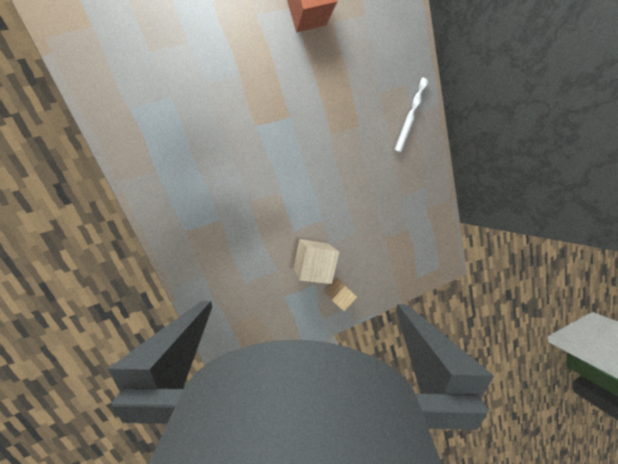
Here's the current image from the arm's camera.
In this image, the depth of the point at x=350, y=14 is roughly 32.5 cm.
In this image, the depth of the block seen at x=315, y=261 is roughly 33.0 cm.
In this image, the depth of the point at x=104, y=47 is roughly 27.0 cm.
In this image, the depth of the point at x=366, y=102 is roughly 35.3 cm.
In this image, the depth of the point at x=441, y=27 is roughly 57.2 cm.
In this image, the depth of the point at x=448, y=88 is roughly 61.1 cm.
